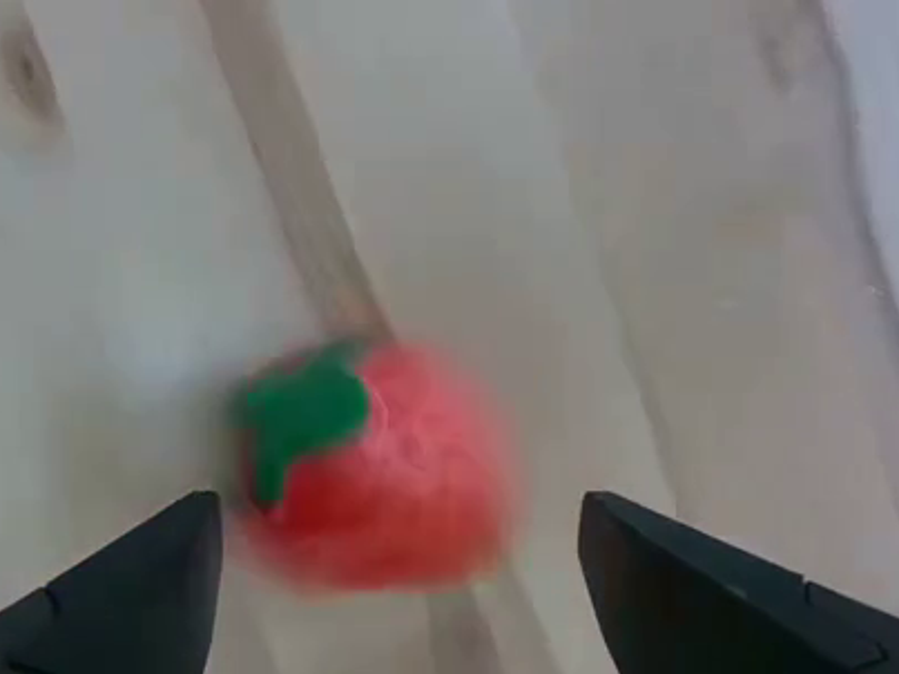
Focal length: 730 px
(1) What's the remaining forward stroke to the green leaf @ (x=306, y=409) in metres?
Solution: 0.017 m
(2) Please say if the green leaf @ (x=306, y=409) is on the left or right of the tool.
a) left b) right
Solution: a
